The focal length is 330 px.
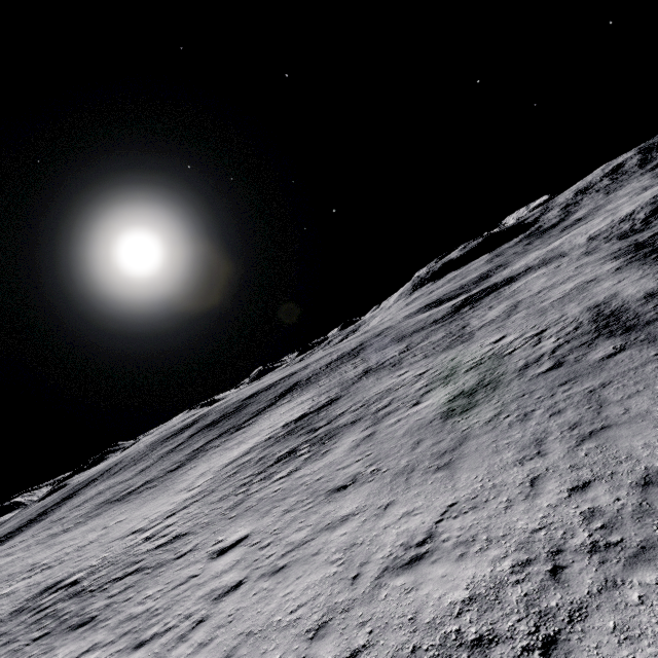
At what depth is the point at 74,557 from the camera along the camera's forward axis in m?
22.2

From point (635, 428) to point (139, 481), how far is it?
4865 centimetres

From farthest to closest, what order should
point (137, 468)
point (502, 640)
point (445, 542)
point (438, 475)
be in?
1. point (137, 468)
2. point (438, 475)
3. point (445, 542)
4. point (502, 640)

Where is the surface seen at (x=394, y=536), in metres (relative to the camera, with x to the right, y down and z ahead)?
(1.67, 5.29, 8.40)

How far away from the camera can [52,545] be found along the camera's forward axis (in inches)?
1153

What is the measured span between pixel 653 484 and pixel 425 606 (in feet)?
16.1

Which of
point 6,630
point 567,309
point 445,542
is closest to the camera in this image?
point 445,542

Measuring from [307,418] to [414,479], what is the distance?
1924cm

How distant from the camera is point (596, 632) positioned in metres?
4.39

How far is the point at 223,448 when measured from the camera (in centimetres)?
3597

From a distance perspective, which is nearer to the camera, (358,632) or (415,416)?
(358,632)

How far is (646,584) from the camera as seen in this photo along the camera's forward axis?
4684 millimetres

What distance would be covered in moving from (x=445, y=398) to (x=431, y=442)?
183 inches

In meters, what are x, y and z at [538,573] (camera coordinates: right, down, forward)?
(3.55, 4.15, 5.59)

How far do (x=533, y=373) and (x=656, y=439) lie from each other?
7.24 metres

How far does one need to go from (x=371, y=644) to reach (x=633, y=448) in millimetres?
7022

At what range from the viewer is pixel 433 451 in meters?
12.1

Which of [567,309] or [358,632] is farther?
[567,309]

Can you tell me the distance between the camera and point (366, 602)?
21.9ft

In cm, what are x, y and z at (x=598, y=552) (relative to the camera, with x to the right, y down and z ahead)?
(448, 371, 546)

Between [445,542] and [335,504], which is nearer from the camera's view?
[445,542]

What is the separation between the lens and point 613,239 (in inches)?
1484

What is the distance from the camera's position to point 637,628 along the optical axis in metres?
4.23
